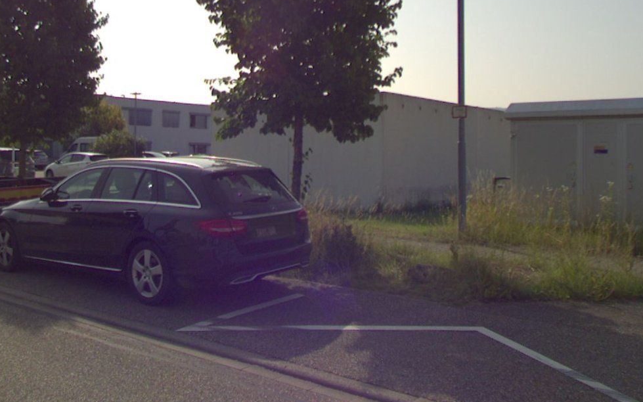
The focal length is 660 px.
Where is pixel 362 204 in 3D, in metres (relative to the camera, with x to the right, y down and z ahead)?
(1.00, 0.08, 17.17)

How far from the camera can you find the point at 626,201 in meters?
11.4

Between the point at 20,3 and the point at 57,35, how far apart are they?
913 millimetres

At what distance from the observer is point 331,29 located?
8.73 meters

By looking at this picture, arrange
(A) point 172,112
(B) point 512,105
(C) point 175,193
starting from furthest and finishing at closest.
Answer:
(A) point 172,112 > (B) point 512,105 > (C) point 175,193

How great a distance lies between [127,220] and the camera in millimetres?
6755

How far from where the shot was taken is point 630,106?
11236 millimetres

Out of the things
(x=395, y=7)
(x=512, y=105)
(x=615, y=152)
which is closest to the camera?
(x=395, y=7)

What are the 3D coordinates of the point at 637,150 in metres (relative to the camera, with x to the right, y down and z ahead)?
(4.93, -0.82, 11.31)

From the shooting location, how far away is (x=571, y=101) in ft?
38.5

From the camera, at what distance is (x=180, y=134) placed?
70679mm

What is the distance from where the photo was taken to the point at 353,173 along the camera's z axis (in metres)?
17.2

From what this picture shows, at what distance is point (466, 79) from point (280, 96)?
13.2ft

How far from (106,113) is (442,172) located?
33.0ft

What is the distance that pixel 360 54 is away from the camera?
29.0ft

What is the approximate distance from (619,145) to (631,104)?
2.19 ft

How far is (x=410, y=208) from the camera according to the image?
17786mm

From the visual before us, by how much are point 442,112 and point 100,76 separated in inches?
399

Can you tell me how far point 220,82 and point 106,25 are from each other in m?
4.89

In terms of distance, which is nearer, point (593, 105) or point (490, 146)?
point (593, 105)

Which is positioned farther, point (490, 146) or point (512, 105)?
point (490, 146)

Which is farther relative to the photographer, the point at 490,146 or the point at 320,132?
the point at 490,146

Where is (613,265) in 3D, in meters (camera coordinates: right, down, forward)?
(3.07, 0.64, 7.70)
